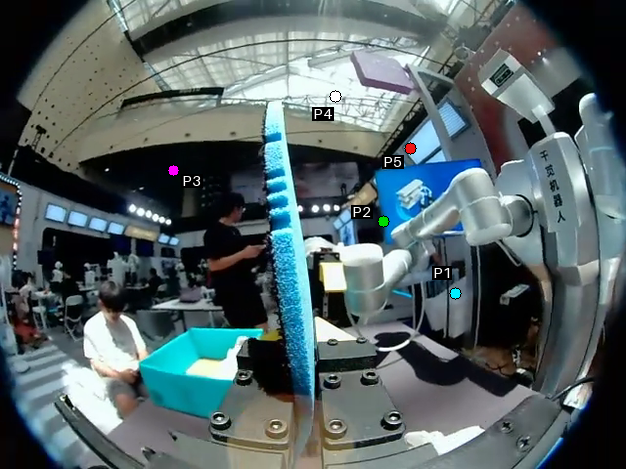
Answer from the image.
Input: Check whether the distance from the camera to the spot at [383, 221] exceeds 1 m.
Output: Yes.
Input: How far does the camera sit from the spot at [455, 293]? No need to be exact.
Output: ~1.7 m.
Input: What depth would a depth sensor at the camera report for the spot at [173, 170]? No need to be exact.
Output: ~5.2 m.
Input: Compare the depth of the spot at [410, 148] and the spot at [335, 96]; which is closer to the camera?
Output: The spot at [410, 148].
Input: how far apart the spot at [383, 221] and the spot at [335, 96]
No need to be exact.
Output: ~4.6 m.
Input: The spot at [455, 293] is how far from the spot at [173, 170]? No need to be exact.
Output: ~7.2 m.
